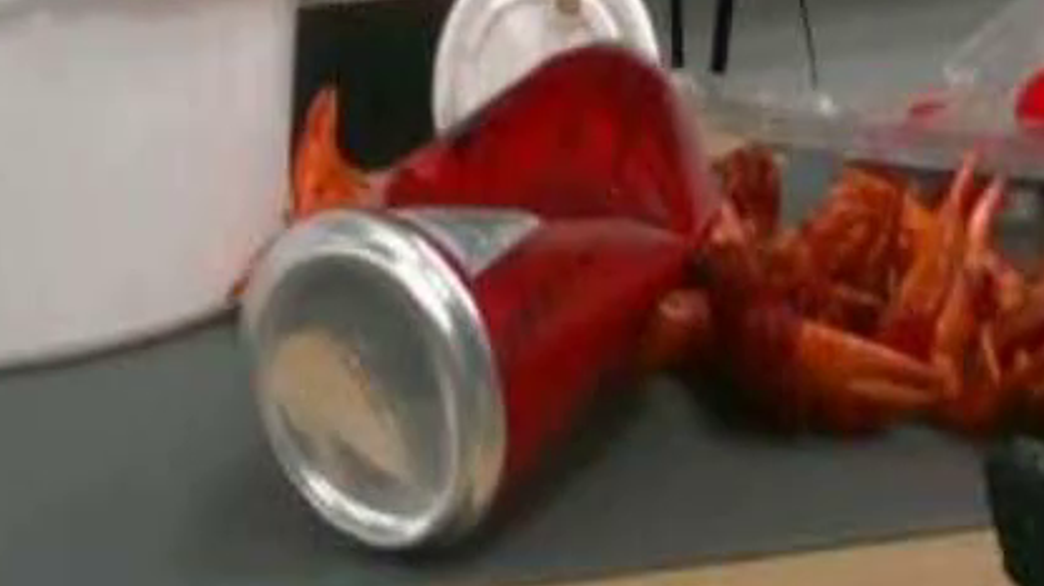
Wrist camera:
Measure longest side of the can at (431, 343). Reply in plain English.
Lengthwise, the can at (431, 343) comes in at around 7.3 centimeters.
